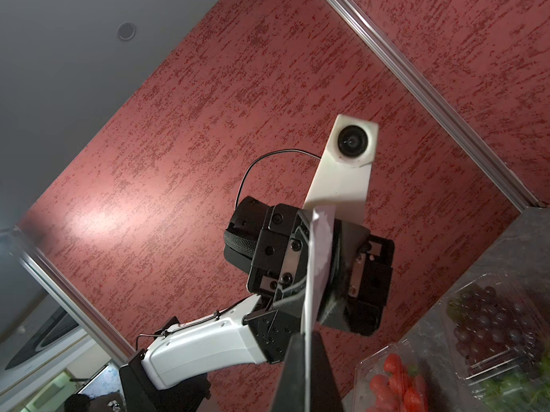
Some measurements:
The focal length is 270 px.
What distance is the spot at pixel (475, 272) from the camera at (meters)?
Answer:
0.621 meters
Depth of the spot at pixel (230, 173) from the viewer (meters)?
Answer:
0.734 meters
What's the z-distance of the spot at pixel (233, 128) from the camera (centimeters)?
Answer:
72.6 centimeters
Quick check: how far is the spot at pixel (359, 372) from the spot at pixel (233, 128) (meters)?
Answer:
0.631 meters
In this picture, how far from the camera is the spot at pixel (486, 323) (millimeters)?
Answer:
425 millimeters
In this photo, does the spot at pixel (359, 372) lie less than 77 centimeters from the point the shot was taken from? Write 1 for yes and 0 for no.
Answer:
1
